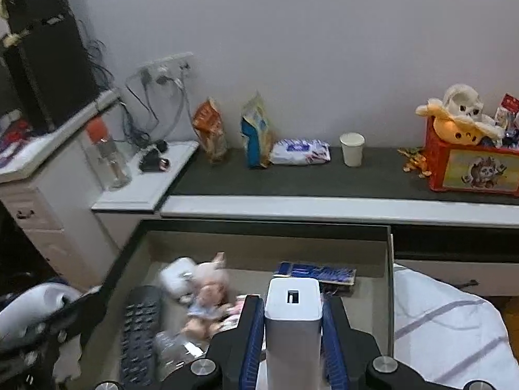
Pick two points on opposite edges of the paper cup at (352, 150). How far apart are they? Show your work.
Real span ≈ 10.9 cm
Opposite edges: (352, 132), (352, 166)
Span in pixels = 166 - 132 = 34 px
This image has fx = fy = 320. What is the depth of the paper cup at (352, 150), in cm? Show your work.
Distance = focal length · real span / span in pixels = 320 · 10.9 / 34 = 102.6 cm
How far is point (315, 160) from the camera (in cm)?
103.4
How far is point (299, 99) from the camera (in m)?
1.021
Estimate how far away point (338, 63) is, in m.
0.909
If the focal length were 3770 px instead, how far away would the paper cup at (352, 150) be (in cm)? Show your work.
Distance = focal length · real span / span in pixels = 3770 · 10.9 / 34 = 1208.6 cm
